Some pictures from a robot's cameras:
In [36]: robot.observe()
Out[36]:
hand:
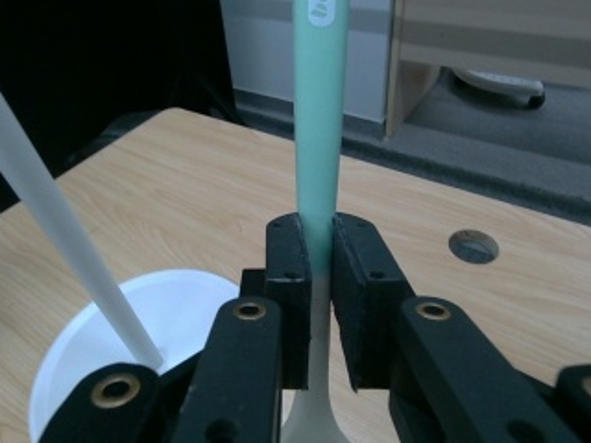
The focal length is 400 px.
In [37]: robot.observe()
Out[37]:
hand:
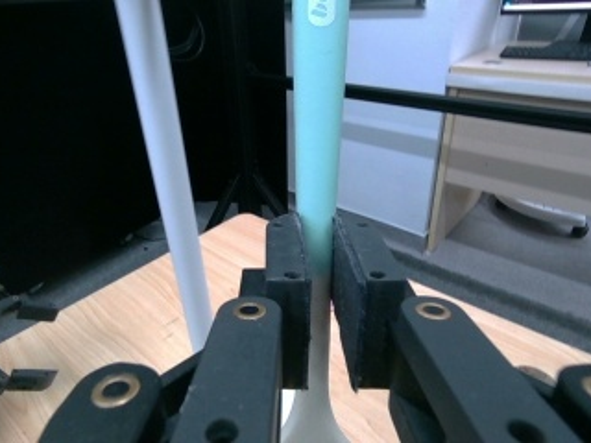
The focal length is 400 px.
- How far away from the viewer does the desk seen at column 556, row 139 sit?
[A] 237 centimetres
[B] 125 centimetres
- [B]
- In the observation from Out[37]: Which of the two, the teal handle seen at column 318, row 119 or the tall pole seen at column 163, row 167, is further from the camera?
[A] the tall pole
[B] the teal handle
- [A]
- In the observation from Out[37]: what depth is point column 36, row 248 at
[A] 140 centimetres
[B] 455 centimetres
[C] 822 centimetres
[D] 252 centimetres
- [A]
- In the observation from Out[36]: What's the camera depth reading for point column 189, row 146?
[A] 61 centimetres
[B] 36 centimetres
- [A]
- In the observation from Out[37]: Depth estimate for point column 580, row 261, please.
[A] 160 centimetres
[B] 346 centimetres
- [A]
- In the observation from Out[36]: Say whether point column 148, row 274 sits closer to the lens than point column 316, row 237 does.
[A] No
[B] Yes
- [A]
